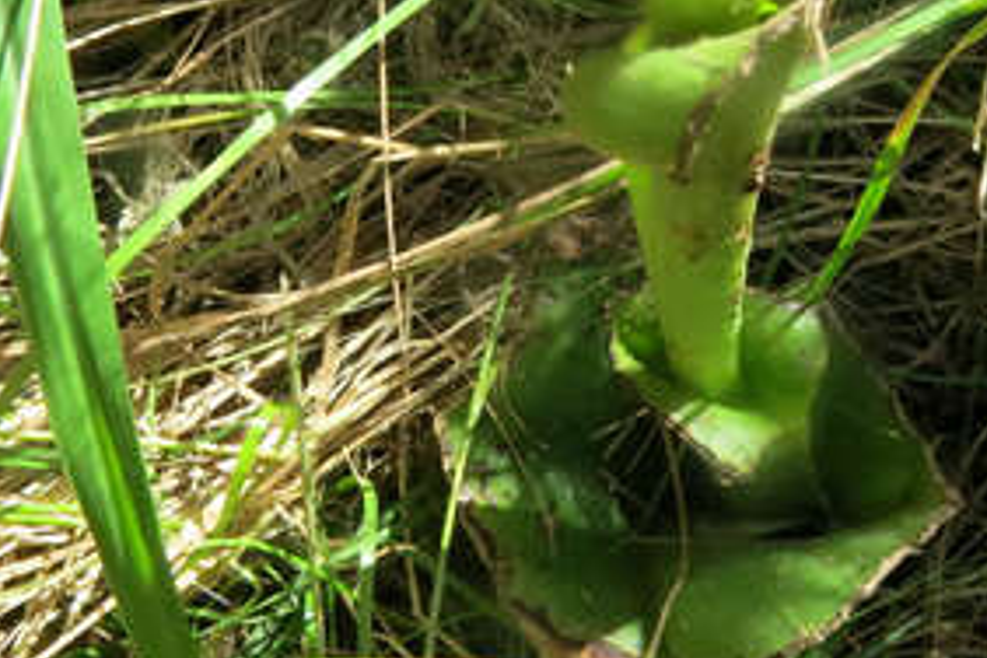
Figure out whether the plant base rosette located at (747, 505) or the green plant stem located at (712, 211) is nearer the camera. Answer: green plant stem
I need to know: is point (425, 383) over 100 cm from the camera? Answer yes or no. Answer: No.
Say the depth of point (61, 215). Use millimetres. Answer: 354
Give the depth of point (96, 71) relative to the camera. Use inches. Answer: 20.4
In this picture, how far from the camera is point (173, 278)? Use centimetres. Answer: 48.3
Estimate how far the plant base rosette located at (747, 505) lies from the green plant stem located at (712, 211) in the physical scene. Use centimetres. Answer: 9.4
